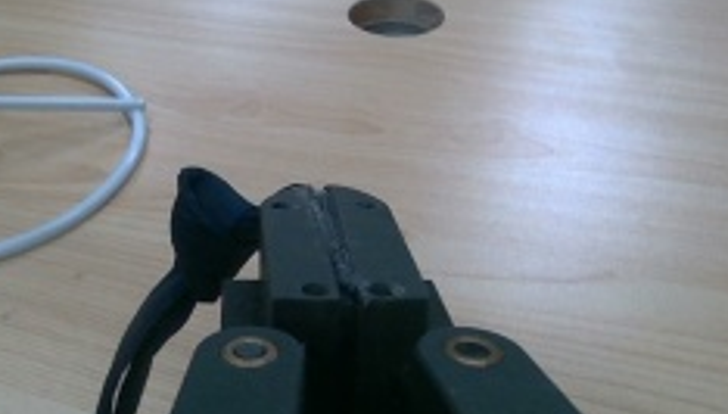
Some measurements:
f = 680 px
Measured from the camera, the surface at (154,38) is 32.8 cm away.
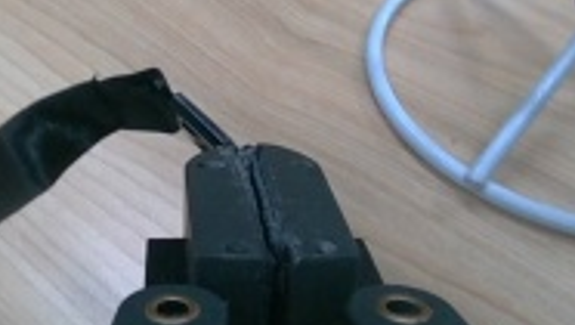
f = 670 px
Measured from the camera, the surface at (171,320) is 6.9 cm away.
